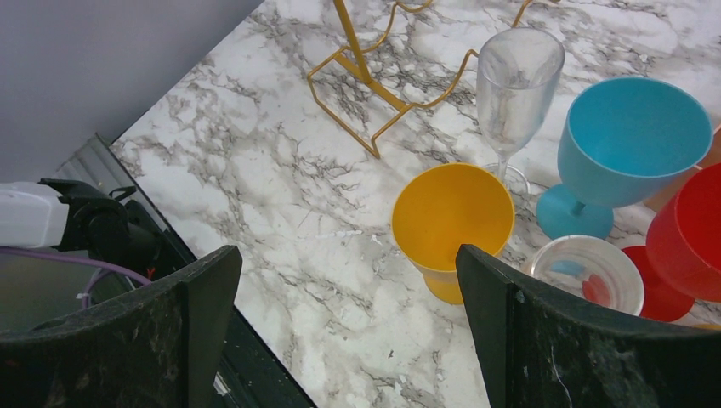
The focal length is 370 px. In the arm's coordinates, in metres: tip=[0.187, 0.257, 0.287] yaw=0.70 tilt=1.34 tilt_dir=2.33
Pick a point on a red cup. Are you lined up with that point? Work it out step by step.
Red cup: at (667, 240)
Where the gripper would land if lowered straight down: (423, 335)
Gap right in the image ≈ 0.174 m
Gap up in the image ≈ 0.035 m
Image right, in the arm's axes = (cos(yaw), sin(yaw)) = (cos(0.70), sin(0.70)) = (0.765, 0.644)
Image up, in the arm's axes = (-sin(yaw), cos(yaw)) = (-0.644, 0.765)
Move = gap right × image right + gap up × image up = 0.174 × (0.765, 0.644) + 0.035 × (-0.644, 0.765) = (0.111, 0.139) m
Goal = tip + move = (0.187, 0.257) + (0.111, 0.139) = (0.298, 0.396) m
Length of the move = √(0.111² + 0.139²) = 0.178 m
Lined up (within 0.02 m)? 0.178 ≥ 0.02, so no
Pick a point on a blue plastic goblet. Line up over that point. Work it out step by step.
Blue plastic goblet: at (637, 138)
Where the gripper would land if lowered straight down: (423, 335)
Gap right in the image ≈ 0.193 m
Gap up in the image ≈ 0.127 m
Image right, in the arm's axes = (cos(yaw), sin(yaw)) = (cos(0.70), sin(0.70)) = (0.765, 0.644)
Image up, in the arm's axes = (-sin(yaw), cos(yaw)) = (-0.644, 0.765)
Move = gap right × image right + gap up × image up = 0.193 × (0.765, 0.644) + 0.127 × (-0.644, 0.765) = (0.066, 0.221) m
Goal = tip + move = (0.187, 0.257) + (0.066, 0.221) = (0.253, 0.478) m
Length of the move = √(0.066² + 0.221²) = 0.231 m
Lined up before moving (within 0.02 m)? 0.231 ≥ 0.02, so no
